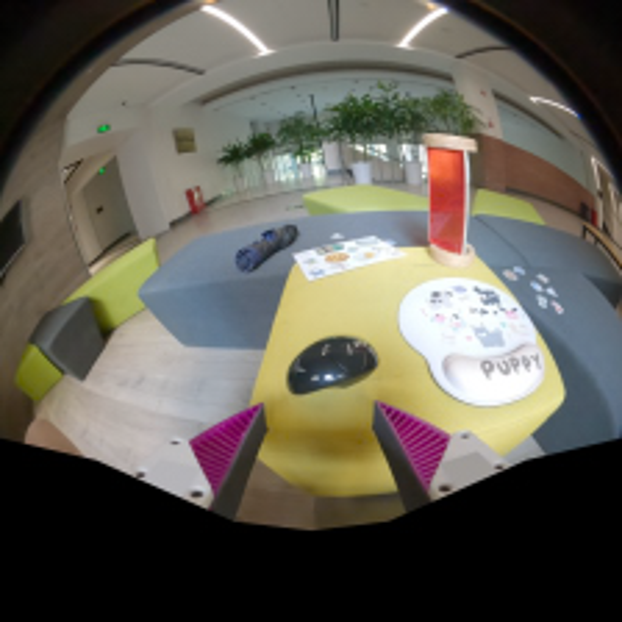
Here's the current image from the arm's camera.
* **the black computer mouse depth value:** 25.2 centimeters
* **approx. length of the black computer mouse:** 9.9 centimeters
